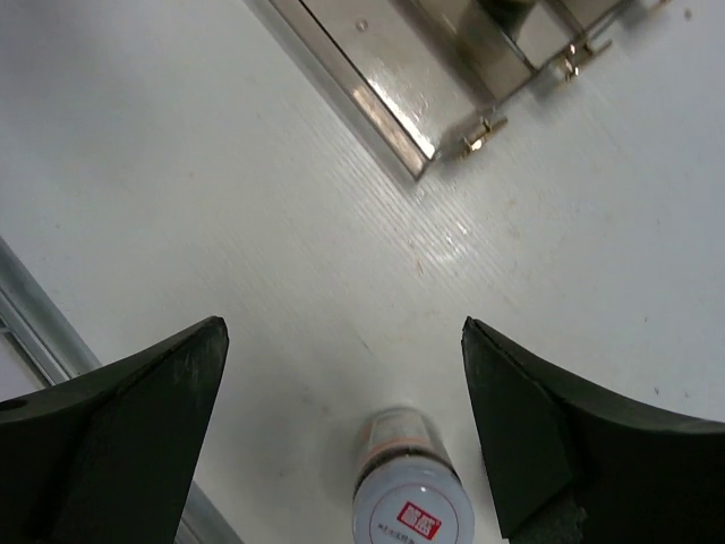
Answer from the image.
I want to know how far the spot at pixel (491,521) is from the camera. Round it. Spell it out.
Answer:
Thirty-one centimetres.
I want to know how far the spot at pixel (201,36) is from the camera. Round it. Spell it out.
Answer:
Thirty-one centimetres.
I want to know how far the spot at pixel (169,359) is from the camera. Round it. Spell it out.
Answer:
Eleven centimetres.
